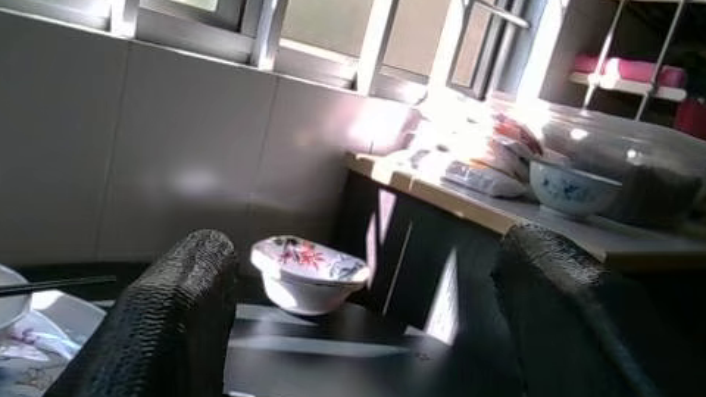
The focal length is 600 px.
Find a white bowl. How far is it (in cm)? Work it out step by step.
Position in the image: (572, 193)
Opposite edges: (566, 214), (576, 171)
Apparent size = √((576 − 566)² + (214 − 171)²) = 44 px
Real size ≈ 5.8 cm
Distance = focal length × real size ÷ apparent size = 600 × 5.8 ÷ 44 = 79.1 cm
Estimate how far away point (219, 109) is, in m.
0.725
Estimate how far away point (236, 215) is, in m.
0.793
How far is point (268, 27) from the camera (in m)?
0.796
